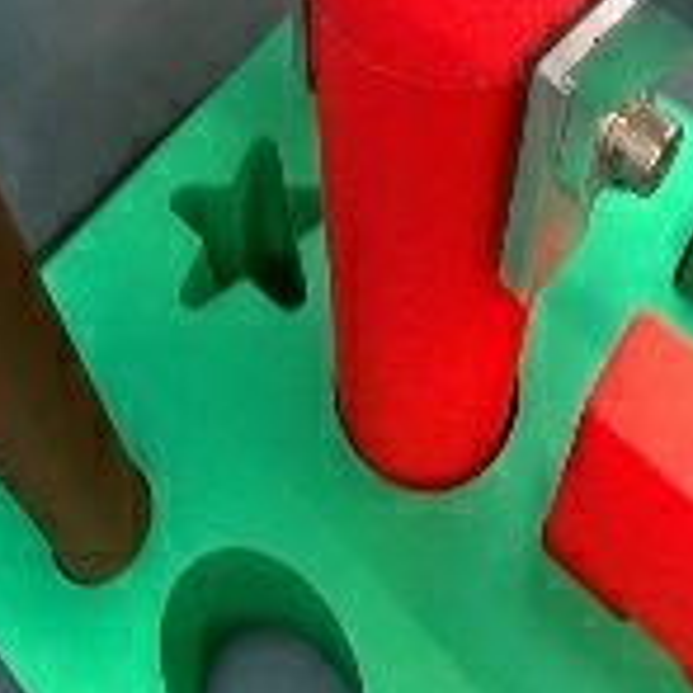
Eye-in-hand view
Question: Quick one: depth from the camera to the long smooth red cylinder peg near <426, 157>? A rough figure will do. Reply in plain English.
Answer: The distance between the camera and the long smooth red cylinder peg near <426, 157> comes out to 123 mm.

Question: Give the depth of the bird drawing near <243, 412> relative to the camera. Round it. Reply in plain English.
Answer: The camera can't see the bird drawing from here.

